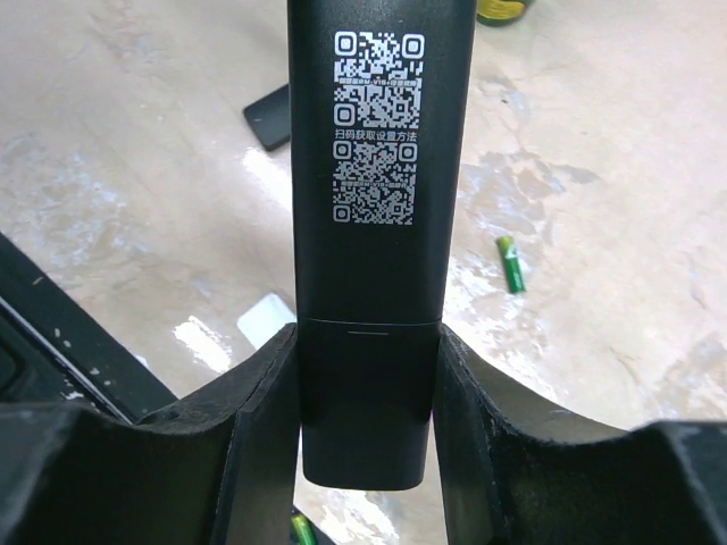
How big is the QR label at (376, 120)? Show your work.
True size ≈ 3.9 cm
Endpoints: (373, 223), (380, 31)
Apparent size = √((380 − 373)² + (223 − 31)²) = 192 px
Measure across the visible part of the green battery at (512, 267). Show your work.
True size ≈ 4.3 cm
Endpoints: (504, 236), (519, 292)
Apparent size = √((519 − 504)² + (292 − 236)²) = 58 px
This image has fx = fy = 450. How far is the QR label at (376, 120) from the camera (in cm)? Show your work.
Distance from the camera = focal length × true size / apparent size = 450 × 3.9 / 192 = 9.1 cm
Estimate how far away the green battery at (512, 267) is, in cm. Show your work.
Distance from the camera = focal length × true size / apparent size = 450 × 4.3 / 58 = 33.4 cm
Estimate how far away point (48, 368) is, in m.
0.313
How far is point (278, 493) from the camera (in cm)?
10.1
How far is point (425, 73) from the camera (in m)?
0.092
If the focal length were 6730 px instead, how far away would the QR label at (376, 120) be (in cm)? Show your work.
Distance from the camera = focal length × true size / apparent size = 6730 × 3.9 / 192 = 136.7 cm
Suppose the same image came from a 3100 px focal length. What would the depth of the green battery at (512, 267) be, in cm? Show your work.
Distance from the camera = focal length × true size / apparent size = 3100 × 4.3 / 58 = 229.8 cm
